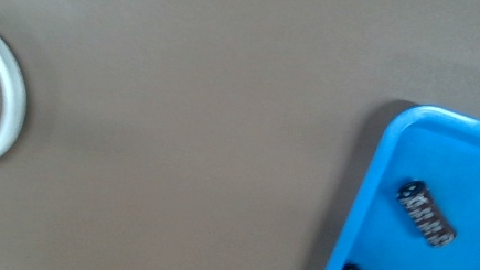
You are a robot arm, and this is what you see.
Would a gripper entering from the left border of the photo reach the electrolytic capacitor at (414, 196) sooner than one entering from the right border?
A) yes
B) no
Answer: B
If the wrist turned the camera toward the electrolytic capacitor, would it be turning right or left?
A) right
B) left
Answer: A
